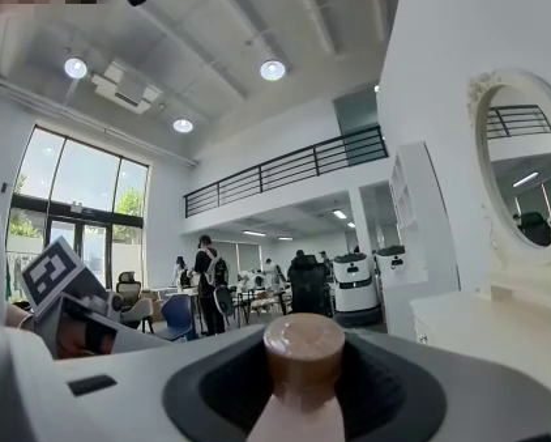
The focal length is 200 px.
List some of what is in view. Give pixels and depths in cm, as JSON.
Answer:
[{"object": "brown round cap", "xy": [303, 347], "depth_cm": 7.9}]

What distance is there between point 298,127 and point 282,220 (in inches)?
100.28

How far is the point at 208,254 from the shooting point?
2.846 m

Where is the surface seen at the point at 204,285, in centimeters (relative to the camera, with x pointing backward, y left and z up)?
(-280.0, 106.5, -94.5)

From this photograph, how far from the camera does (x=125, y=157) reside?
196.86 inches

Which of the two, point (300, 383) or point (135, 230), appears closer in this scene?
point (300, 383)

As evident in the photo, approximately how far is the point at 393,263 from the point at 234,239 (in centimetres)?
555.9

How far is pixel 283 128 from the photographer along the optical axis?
4.926 m

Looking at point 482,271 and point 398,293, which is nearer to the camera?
point 482,271

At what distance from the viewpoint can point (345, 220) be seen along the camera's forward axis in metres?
5.889

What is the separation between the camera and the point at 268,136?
5126mm

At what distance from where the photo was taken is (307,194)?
4.170m

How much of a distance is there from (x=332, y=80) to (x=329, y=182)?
9.477ft

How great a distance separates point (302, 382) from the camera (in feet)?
0.248

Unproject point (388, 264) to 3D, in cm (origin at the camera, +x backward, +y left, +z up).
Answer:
(-247.5, -159.7, -63.0)

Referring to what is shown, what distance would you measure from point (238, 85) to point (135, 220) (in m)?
4.824

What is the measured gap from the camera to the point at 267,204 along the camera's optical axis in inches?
183.53

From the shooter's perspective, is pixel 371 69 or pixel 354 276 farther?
pixel 371 69
